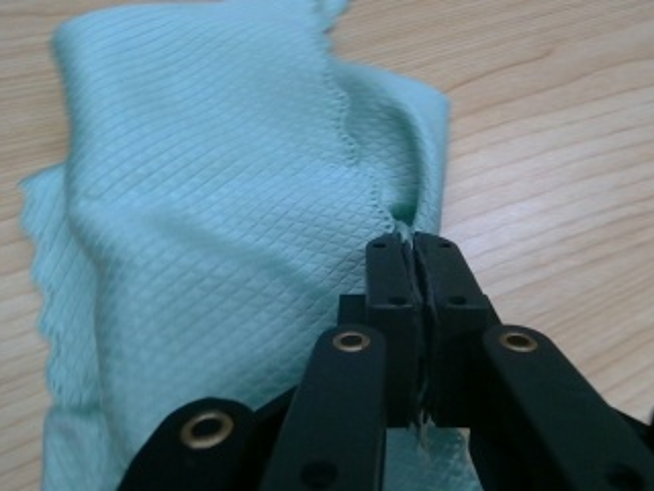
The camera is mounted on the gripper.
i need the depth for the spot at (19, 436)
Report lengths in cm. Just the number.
10.7
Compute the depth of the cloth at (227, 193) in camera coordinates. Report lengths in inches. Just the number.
4.8
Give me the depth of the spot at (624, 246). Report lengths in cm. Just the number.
12.2
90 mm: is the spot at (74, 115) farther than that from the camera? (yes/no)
yes
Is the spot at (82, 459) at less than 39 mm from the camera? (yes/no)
no
